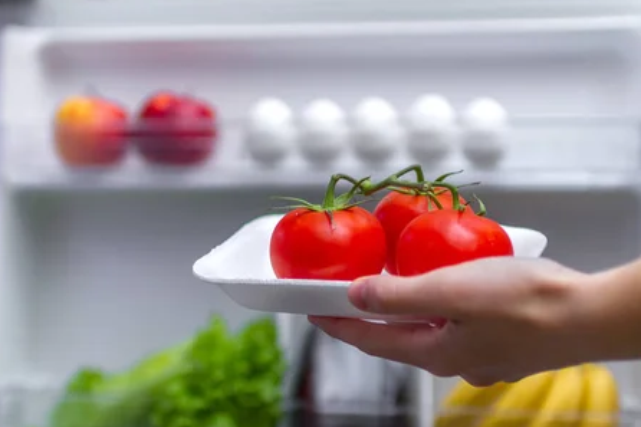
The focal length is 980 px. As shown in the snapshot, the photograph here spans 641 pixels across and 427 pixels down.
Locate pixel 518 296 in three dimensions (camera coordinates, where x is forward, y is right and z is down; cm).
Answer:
(55, 11, 5)

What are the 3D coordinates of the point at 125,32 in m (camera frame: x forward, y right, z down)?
(1.35, -0.27, -0.25)

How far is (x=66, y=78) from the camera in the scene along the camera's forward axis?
143 cm

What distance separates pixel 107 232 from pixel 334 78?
0.40 metres

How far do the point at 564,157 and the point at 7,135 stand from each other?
742mm

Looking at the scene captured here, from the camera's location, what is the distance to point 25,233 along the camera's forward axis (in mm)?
1380

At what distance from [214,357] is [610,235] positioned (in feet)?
1.84

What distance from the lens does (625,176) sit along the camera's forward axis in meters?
1.20

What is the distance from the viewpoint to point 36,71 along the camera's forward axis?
1.38 meters

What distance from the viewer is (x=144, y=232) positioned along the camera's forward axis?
141cm

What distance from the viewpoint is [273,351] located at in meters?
1.26

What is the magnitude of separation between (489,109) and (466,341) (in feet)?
2.26

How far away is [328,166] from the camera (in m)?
1.27

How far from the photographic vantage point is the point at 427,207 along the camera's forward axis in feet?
2.24

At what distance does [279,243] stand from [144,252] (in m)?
0.79

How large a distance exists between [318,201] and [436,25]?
0.30 meters

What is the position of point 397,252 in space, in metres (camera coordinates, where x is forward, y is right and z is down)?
(0.65, 0.05, 0.03)

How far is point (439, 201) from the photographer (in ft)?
2.20
